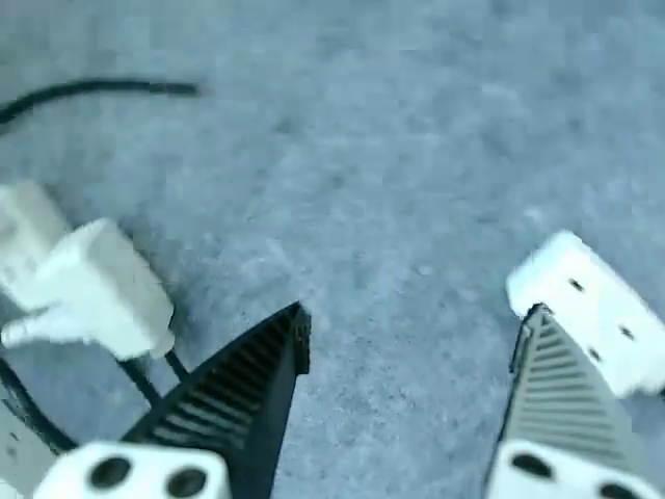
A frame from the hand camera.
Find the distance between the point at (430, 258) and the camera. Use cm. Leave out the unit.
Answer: 17.1
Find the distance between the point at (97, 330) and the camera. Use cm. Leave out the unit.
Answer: 16.7
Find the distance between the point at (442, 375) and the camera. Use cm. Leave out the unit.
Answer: 18.5
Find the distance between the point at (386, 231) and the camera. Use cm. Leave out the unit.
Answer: 17.1
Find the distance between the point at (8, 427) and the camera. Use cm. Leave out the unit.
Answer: 21.5
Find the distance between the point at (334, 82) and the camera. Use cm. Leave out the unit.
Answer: 15.8
